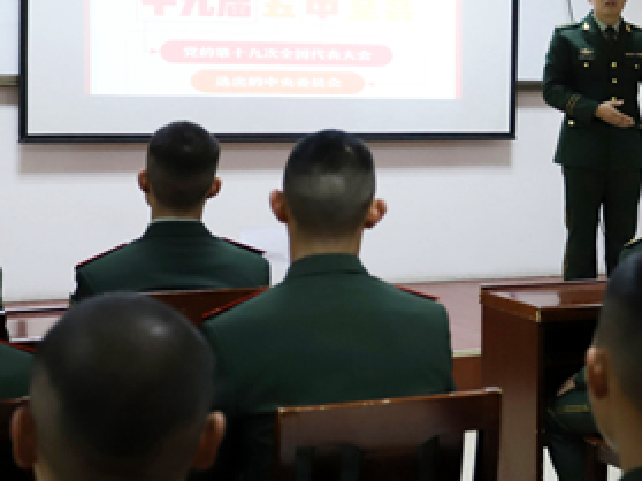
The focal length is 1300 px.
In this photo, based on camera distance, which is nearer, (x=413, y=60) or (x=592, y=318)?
(x=592, y=318)

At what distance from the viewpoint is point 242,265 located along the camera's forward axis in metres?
3.08

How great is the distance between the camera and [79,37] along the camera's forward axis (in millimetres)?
6687

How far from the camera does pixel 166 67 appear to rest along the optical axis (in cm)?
689

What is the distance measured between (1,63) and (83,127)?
0.52 m

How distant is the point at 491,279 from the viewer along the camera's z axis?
7634 millimetres

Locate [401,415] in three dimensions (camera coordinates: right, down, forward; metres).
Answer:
(0.11, 0.24, 1.76)

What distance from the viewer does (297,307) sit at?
6.70ft

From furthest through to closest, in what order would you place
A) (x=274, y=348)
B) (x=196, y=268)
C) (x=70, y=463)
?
(x=196, y=268), (x=274, y=348), (x=70, y=463)

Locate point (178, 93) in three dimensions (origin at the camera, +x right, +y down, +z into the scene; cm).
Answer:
(-75, -78, 693)

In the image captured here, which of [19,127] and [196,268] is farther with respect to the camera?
[19,127]

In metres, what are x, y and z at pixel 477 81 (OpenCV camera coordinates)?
(0.90, -0.92, 7.43)

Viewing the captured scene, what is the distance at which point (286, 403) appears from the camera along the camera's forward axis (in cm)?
199

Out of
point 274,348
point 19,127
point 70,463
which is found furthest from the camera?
point 19,127

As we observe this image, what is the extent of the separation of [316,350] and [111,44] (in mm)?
5036

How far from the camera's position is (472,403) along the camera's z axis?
1.78m

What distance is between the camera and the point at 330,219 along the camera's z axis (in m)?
2.24

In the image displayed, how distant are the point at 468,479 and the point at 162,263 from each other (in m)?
1.48

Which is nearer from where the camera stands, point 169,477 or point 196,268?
point 169,477

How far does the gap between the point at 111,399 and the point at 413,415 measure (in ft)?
2.37

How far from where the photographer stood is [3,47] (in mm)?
6600

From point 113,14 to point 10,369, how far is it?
16.8ft

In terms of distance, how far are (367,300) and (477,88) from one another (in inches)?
217
